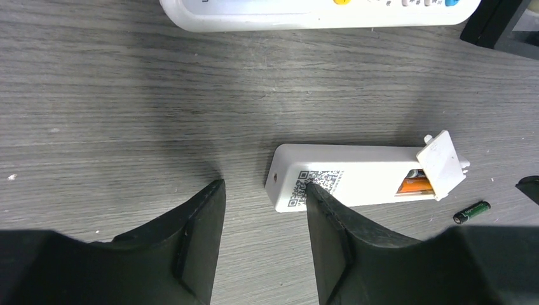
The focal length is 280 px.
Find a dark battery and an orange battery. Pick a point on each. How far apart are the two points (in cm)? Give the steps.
Dark battery: pixel (470, 212), depth ≈ 30.0 cm
Orange battery: pixel (414, 184), depth ≈ 18.6 cm
Difference in the image plane ≈ 13.1 cm
Depth difference = 30.0 - 18.6 = 11.4 cm
Distance = sqrt(difference in the image plane^2 + depth difference^2) = sqrt(13.1^2 + 11.4^2) = 17.4 cm
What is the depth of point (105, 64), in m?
0.099
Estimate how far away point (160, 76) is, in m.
0.109
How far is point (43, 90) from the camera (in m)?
0.097
